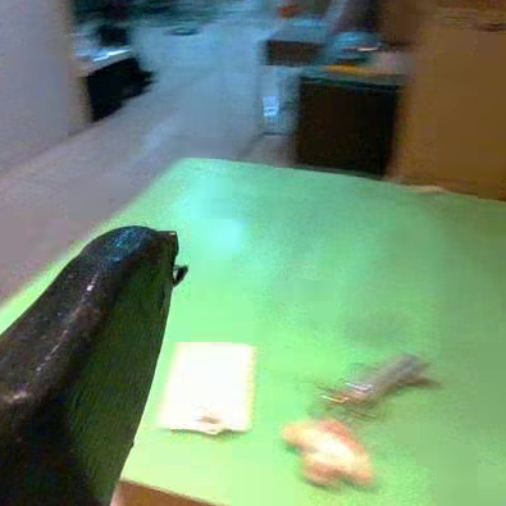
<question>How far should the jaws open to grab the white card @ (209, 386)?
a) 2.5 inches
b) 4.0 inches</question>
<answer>a) 2.5 inches</answer>
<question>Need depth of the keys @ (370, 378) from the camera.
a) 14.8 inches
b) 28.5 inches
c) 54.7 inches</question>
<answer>a) 14.8 inches</answer>
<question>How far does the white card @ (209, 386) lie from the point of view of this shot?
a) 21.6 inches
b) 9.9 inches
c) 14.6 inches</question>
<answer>c) 14.6 inches</answer>
